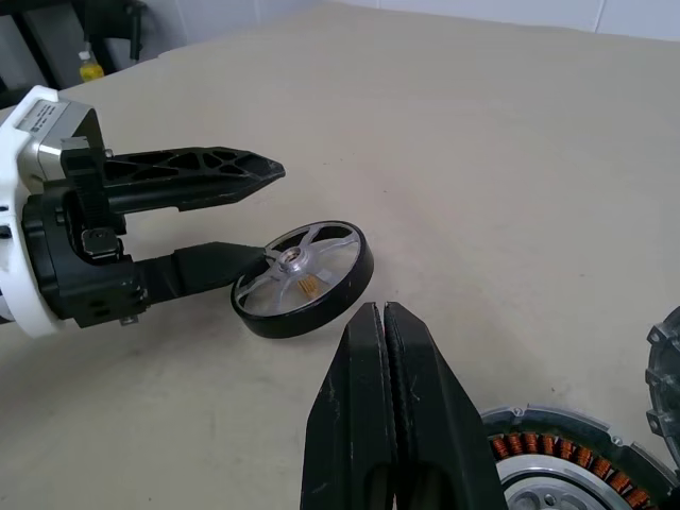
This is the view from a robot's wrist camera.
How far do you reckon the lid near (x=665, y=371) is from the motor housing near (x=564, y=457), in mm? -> Best guess: 46 millimeters.
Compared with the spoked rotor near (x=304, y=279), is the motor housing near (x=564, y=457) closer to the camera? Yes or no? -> yes
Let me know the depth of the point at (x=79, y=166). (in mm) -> The point at (x=79, y=166) sits about 169 millimeters away.
